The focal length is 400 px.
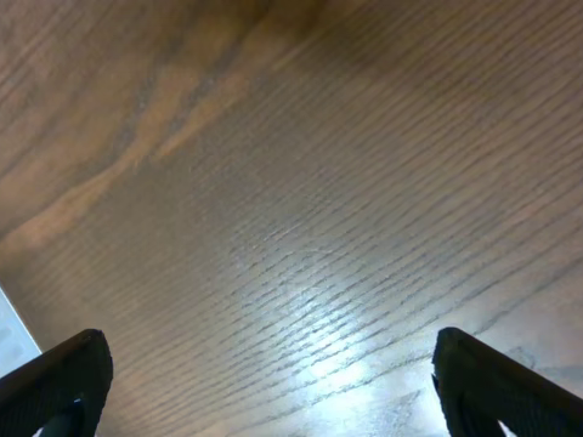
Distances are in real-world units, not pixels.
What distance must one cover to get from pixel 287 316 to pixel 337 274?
36mm

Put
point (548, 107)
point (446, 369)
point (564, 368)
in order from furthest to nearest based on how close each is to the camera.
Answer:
1. point (564, 368)
2. point (548, 107)
3. point (446, 369)

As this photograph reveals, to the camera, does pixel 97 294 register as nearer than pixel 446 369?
No

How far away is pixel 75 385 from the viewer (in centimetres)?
7.7

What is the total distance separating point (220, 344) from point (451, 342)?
0.525 ft

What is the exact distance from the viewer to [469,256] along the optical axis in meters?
0.195

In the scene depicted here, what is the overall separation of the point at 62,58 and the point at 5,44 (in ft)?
0.111

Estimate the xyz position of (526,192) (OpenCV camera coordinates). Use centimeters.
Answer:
(10.6, -1.2, 18.5)

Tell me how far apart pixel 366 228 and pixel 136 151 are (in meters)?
0.125

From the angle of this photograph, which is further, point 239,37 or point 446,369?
point 239,37

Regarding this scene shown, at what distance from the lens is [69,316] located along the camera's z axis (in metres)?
0.232

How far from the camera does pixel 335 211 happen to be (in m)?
0.197

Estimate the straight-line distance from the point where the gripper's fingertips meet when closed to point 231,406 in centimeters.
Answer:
16.2

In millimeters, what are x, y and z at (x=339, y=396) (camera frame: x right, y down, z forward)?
(26, 100, 223)

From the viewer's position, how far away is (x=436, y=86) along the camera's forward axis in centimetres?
17.9

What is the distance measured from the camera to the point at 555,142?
7.04 inches

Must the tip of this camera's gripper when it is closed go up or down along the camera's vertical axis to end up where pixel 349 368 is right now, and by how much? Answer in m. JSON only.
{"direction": "down", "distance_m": 0.047}

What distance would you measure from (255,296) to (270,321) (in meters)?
0.016

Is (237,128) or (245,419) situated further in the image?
(245,419)

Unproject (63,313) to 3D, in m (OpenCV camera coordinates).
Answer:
(-0.140, 0.059, 0.232)

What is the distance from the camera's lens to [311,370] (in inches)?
8.70

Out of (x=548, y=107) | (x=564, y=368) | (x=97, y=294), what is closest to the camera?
(x=548, y=107)

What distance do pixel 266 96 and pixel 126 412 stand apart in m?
0.213

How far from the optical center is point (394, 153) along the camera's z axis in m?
0.188

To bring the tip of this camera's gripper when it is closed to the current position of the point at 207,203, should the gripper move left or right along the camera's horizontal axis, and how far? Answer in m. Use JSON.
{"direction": "left", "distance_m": 0.038}

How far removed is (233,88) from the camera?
0.189 metres

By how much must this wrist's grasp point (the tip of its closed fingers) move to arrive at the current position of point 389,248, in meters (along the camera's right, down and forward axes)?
(0.055, -0.020, 0.104)
